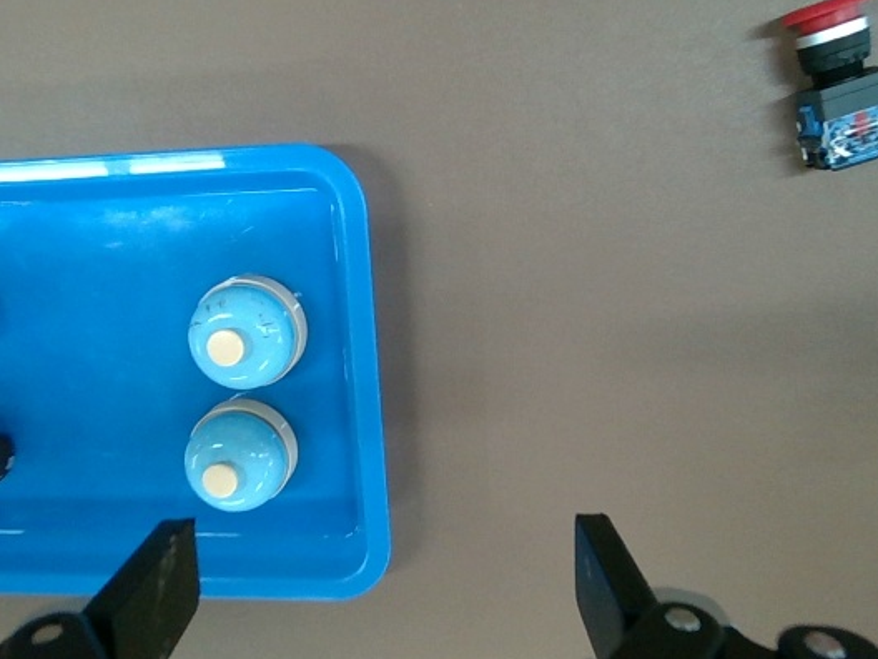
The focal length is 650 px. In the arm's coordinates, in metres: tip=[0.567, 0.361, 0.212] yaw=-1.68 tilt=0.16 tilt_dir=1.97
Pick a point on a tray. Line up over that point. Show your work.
Tray: at (88, 257)
Where the gripper would land: (455, 327)
Offset right in the image ≈ -0.217 m
Offset up in the image ≈ 0.042 m
Image right, in the arm's axes = (cos(yaw), sin(yaw)) = (cos(-1.68), sin(-1.68)) = (-0.109, -0.994)
Image up, in the arm's axes = (-sin(yaw), cos(yaw)) = (0.994, -0.109)
Move = offset right × image right + offset up × image up = -0.217 × (-0.109, -0.994) + 0.042 × (0.994, -0.109) = (0.065, 0.211) m
New position = tip + move = (0.567, 0.361) + (0.065, 0.211) = (0.632, 0.572) m
Length of the move = √(0.065² + 0.211²) = 0.221 m
Lined up before moving (within 0.02 m)? 0.221 ≥ 0.02, so no
